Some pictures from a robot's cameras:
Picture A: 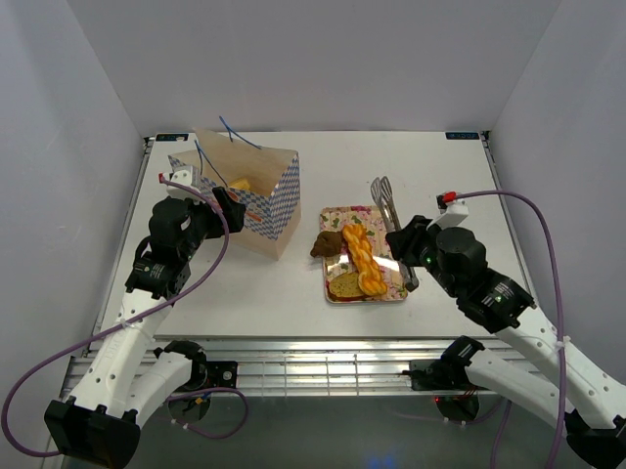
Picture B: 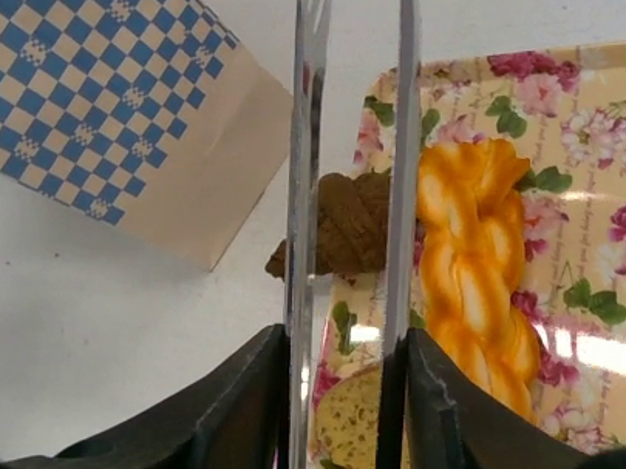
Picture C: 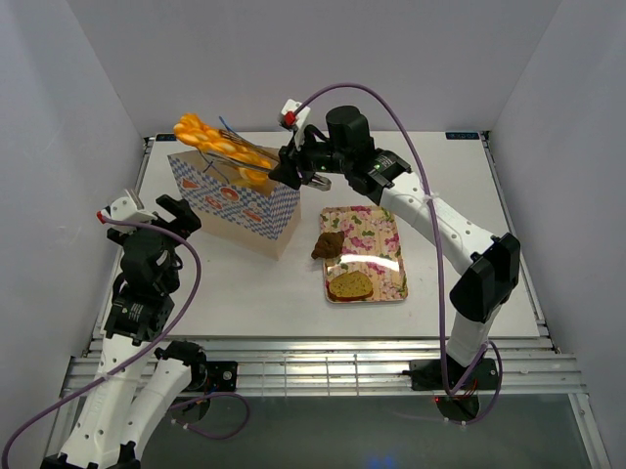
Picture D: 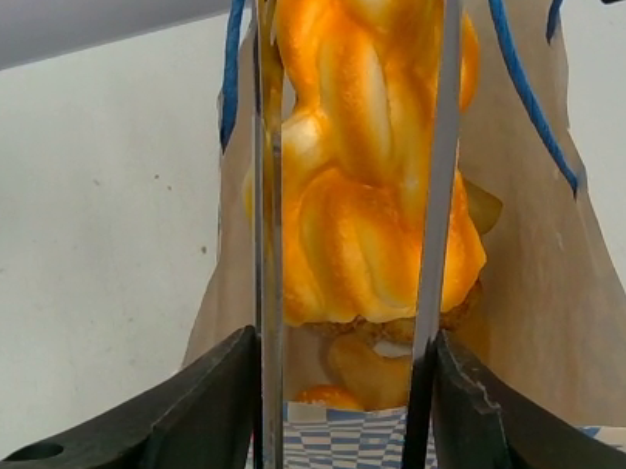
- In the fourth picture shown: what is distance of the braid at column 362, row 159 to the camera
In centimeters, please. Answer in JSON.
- {"estimate_cm": 17.3}
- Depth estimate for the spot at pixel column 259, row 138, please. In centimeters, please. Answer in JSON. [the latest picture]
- {"estimate_cm": 17.4}
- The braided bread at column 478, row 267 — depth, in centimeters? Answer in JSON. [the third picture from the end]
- {"estimate_cm": 33.5}
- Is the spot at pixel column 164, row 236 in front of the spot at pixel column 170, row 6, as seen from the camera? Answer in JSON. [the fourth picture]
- {"estimate": true}
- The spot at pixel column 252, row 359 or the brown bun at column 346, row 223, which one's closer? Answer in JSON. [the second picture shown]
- {"estimate": "spot at pixel column 252, row 359"}
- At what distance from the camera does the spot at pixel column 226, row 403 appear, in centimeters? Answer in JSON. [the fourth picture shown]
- {"estimate_cm": 11.3}
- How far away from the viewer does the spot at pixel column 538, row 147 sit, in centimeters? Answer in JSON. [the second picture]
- {"estimate_cm": 38.8}
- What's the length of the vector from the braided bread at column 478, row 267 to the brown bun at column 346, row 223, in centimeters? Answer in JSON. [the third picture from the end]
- {"estimate_cm": 8.9}
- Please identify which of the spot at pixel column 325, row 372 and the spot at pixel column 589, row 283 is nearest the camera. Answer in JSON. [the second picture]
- {"estimate": "spot at pixel column 589, row 283"}
